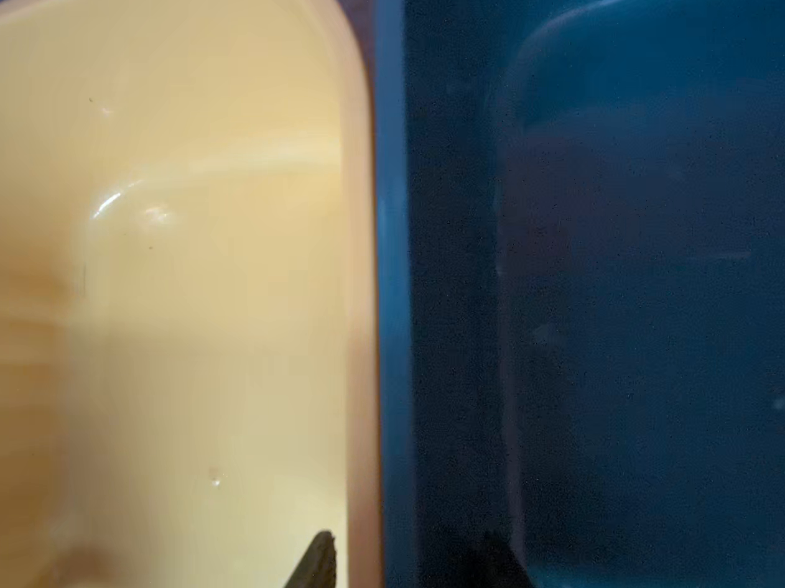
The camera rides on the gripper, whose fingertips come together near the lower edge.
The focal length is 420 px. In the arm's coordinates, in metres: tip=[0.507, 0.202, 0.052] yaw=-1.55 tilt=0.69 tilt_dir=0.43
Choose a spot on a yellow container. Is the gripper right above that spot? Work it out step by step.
Yellow container: at (94, 394)
Where the gripper would land: (395, 559)
Error right in the image ≈ -0.135 m
Error up in the image ≈ 0.035 m
Image right, in the arm's axes = (cos(yaw), sin(yaw)) = (cos(-1.55), sin(-1.55)) = (0.021, -1.000)
Image up, in the arm's axes = (-sin(yaw), cos(yaw)) = (1.000, 0.021)
Move = error right × image right + error up × image up = -0.135 × (0.021, -1.000) + 0.035 × (1.000, 0.021) = (0.032, 0.136) m
New position = tip + move = (0.507, 0.202) + (0.032, 0.136) = (0.539, 0.338) m
Distance to move = √(0.032² + 0.136²) = 0.140 m
Lined up (within 0.02 m)? 0.140 ≥ 0.02, so no
